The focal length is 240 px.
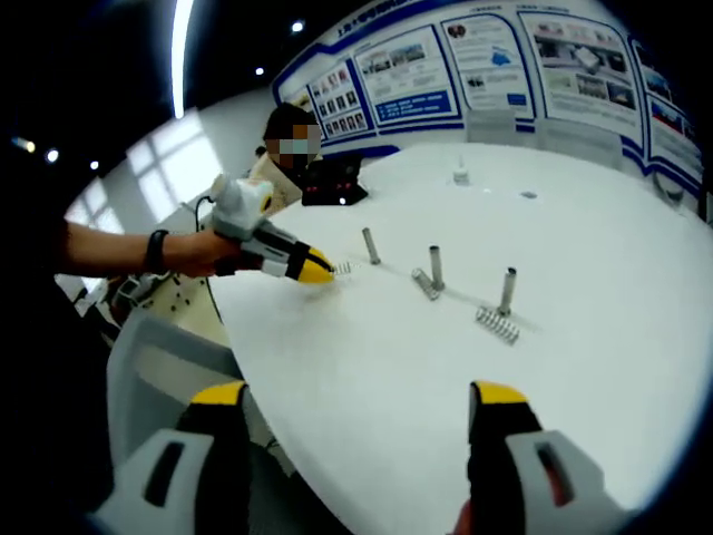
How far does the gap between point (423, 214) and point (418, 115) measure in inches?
91.30

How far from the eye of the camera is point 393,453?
14.8cm

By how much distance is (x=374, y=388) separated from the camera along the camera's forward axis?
0.20 meters

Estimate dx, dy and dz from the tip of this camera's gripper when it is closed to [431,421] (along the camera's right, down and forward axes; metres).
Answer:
(0.055, 0.059, 0.035)

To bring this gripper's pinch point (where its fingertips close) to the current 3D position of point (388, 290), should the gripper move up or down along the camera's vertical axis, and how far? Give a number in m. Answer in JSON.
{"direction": "up", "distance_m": 0.043}

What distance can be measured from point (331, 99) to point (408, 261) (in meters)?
3.46

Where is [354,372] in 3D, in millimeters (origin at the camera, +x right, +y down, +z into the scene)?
(-5, 97, 222)

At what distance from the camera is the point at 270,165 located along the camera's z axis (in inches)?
32.29

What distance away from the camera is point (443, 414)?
16.2cm

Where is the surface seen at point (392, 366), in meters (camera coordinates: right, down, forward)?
(0.032, 0.088, 0.216)

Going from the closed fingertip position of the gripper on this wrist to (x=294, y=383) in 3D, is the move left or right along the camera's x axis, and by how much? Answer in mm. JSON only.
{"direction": "left", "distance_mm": 75}

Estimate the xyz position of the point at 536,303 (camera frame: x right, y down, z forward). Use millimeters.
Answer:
(199, 31, 209)

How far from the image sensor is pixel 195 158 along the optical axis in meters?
2.97

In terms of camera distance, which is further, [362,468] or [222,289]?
[222,289]

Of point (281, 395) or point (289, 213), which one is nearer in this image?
point (281, 395)

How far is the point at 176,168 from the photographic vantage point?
279.4 centimetres

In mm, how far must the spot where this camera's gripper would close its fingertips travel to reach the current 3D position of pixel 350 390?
95

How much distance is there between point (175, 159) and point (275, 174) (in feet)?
12.36

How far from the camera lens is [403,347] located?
0.752ft

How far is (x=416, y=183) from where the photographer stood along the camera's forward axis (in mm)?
591

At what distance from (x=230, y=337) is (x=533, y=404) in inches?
15.61

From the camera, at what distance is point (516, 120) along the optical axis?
1333 millimetres

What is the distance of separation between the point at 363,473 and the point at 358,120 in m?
3.38

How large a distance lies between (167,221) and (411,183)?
434.8 centimetres

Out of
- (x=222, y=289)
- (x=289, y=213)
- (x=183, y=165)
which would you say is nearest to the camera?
(x=222, y=289)

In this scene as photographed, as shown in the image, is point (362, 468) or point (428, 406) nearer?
point (362, 468)

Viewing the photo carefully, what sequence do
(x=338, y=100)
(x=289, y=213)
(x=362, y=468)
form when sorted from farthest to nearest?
(x=338, y=100) → (x=289, y=213) → (x=362, y=468)
